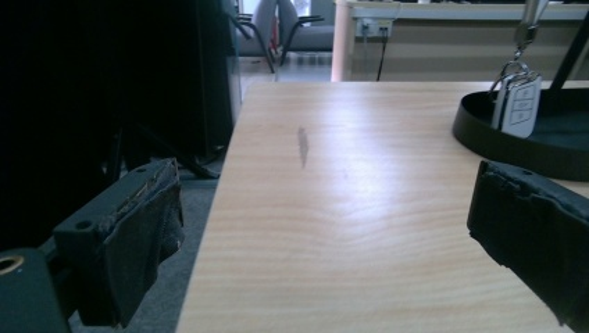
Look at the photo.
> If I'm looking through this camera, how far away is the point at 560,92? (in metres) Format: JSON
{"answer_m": 0.37}
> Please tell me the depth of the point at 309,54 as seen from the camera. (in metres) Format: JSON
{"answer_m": 3.68}
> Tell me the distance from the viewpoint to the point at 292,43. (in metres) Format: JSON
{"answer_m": 3.47}
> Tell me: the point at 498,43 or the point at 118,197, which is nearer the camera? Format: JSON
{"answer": "point at 118,197"}
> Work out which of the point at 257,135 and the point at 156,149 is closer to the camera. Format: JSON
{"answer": "point at 257,135"}
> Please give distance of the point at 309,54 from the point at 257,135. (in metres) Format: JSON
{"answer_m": 3.61}
